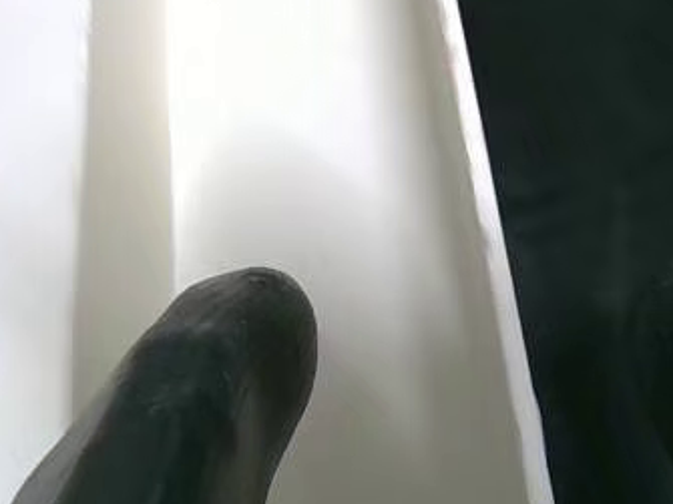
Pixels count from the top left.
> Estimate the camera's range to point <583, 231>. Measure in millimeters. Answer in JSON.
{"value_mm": 123}
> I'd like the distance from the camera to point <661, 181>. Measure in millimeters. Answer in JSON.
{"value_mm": 123}
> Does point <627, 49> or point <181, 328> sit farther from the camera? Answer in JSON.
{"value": "point <627, 49>"}
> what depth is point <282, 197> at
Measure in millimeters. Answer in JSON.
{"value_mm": 176}
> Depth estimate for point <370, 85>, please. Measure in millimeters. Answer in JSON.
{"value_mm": 178}
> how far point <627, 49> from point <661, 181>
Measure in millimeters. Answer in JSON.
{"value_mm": 25}
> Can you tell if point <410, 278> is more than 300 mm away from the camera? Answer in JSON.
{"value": false}
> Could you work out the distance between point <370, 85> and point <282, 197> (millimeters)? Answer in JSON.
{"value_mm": 31}
